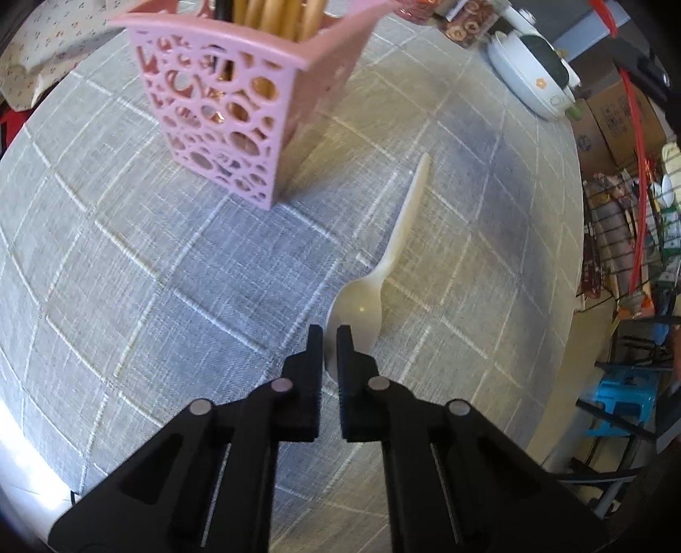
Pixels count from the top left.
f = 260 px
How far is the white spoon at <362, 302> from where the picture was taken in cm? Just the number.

13.8

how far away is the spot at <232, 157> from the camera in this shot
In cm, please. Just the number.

9.7

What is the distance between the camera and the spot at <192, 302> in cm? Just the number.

11.8

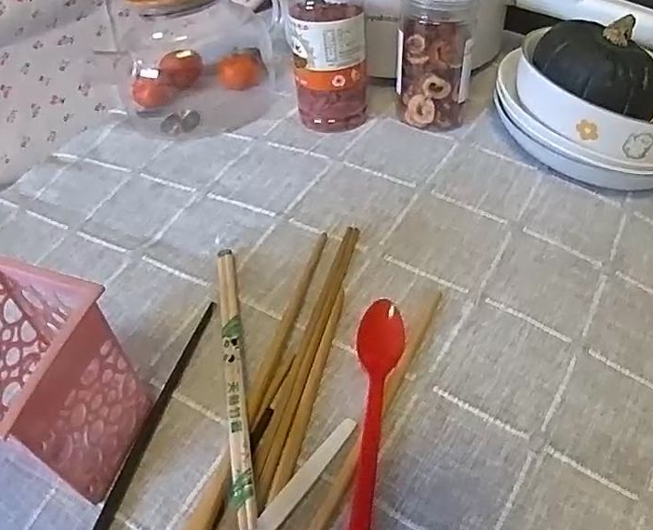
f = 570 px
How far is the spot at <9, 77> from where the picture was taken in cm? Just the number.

59.4

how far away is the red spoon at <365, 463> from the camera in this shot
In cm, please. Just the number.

26.6

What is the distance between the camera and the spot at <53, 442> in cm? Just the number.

22.2

